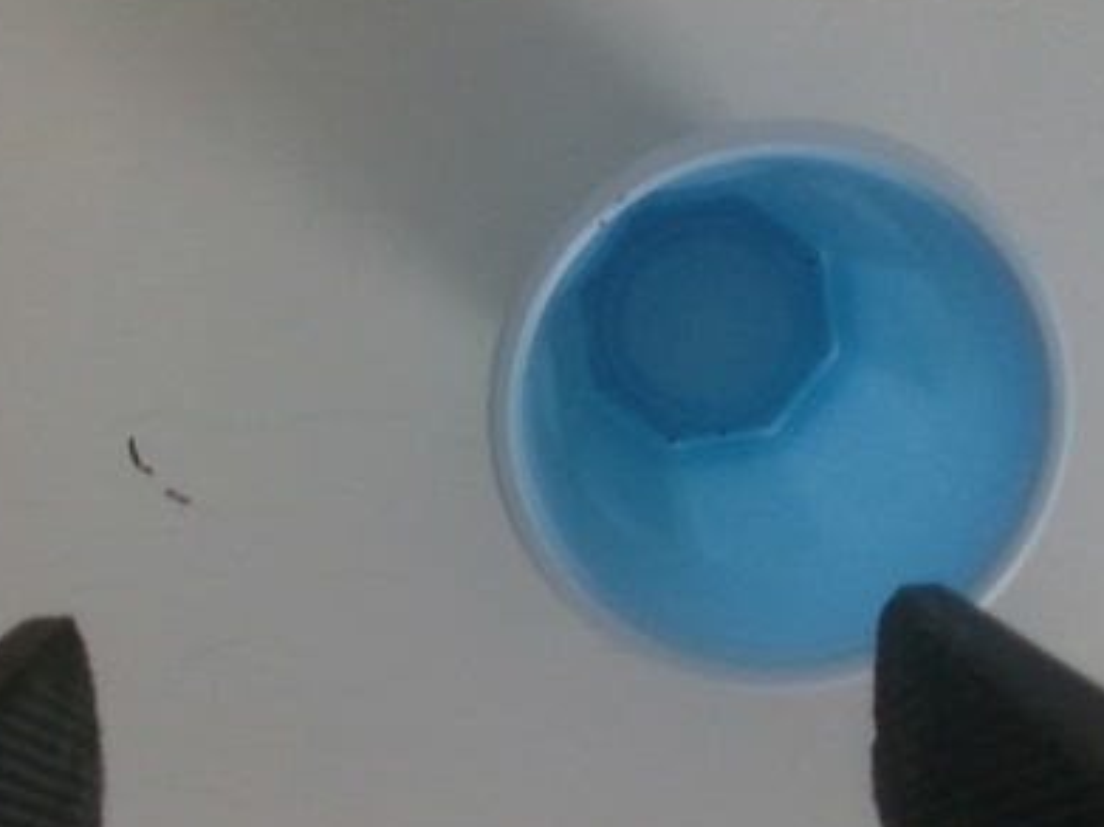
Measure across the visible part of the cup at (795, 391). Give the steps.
Physical span ≈ 7.3 cm
Endpoints: (527, 544), (1023, 262)
Span in pixels = √((1023 − 527)² + (544 − 262)²) = 571 px
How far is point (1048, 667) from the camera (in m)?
0.10
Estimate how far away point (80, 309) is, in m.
0.24
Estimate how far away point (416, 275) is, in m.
0.24
